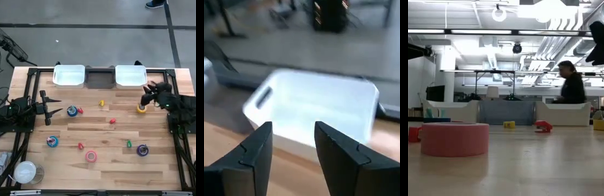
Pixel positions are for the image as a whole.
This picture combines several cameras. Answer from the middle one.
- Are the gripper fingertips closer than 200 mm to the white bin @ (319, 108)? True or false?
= false
